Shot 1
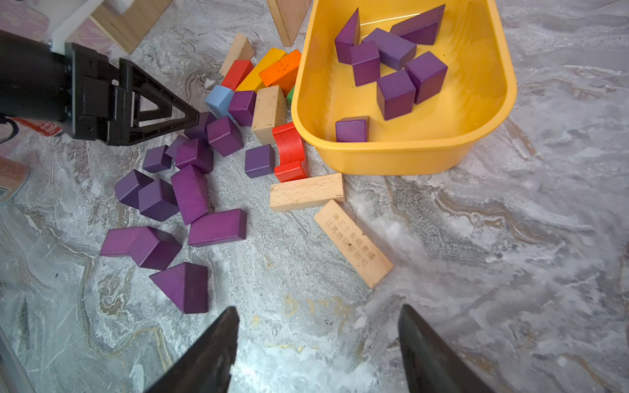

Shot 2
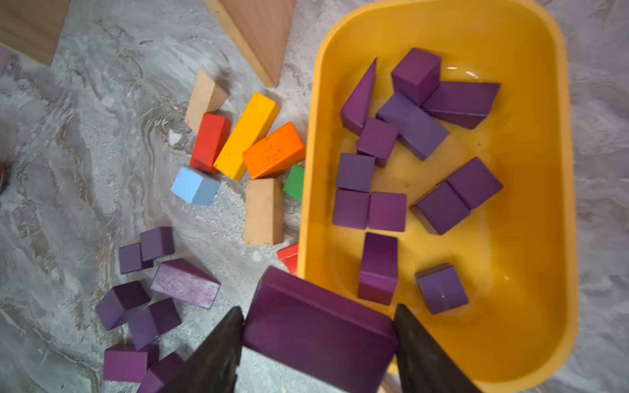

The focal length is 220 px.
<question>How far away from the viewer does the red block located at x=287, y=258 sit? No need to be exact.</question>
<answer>0.20 m.</answer>
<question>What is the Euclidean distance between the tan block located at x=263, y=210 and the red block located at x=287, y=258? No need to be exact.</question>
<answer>0.05 m.</answer>
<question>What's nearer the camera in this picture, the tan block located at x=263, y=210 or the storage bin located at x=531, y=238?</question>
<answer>The storage bin.</answer>
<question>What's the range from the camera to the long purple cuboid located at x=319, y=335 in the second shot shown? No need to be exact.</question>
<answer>0.09 m.</answer>
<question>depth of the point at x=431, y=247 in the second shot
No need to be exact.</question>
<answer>0.20 m.</answer>
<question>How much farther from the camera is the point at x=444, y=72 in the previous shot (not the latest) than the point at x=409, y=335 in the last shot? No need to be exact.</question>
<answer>0.14 m.</answer>
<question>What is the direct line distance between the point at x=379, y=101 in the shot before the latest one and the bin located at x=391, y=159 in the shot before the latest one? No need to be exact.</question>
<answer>0.09 m.</answer>
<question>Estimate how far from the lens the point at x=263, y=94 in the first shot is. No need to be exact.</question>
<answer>0.27 m.</answer>
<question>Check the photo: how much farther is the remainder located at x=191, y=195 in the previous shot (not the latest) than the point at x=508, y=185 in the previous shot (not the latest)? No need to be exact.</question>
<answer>0.06 m.</answer>
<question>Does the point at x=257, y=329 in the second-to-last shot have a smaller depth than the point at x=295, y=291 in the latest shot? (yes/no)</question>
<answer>No.</answer>
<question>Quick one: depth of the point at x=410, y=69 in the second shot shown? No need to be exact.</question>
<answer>0.19 m.</answer>
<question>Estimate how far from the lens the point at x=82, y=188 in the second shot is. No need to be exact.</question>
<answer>0.30 m.</answer>
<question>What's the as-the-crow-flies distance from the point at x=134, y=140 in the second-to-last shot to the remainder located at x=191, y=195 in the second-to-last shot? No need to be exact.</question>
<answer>0.07 m.</answer>
